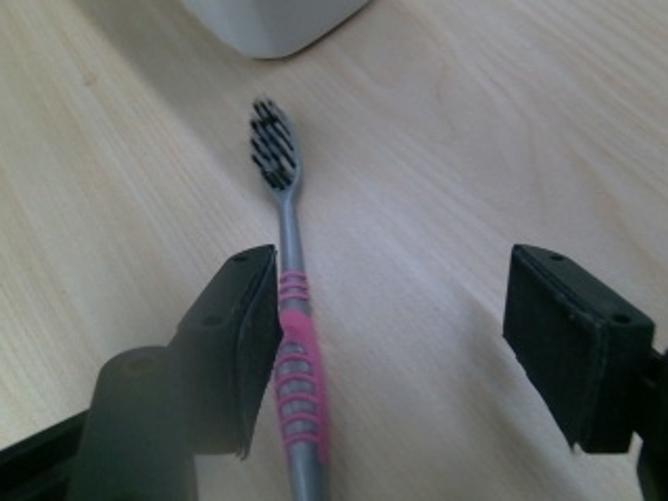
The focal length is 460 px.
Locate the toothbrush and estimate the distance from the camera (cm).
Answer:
[291, 314], 13.0 cm

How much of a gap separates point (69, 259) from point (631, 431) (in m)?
0.156

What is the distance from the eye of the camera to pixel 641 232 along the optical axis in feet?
0.421

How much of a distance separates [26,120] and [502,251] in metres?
0.178

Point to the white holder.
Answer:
[270, 21]

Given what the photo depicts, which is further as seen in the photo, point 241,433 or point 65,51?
point 65,51

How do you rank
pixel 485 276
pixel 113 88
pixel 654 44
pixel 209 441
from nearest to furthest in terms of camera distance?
pixel 209 441, pixel 485 276, pixel 654 44, pixel 113 88

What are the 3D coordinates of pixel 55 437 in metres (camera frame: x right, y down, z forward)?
(-0.037, 0.025, 0.062)

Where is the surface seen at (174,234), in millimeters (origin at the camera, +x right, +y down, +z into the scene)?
(-51, -5, 148)

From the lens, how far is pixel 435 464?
11.4 cm

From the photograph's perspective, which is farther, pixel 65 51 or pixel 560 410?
pixel 65 51

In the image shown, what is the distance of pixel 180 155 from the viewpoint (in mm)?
159

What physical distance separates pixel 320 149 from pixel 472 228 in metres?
0.056

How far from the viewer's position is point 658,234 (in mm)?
127

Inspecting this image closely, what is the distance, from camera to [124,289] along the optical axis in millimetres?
143

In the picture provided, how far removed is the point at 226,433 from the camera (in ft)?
0.237

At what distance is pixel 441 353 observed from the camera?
12.3cm

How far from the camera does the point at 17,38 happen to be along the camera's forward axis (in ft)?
0.629
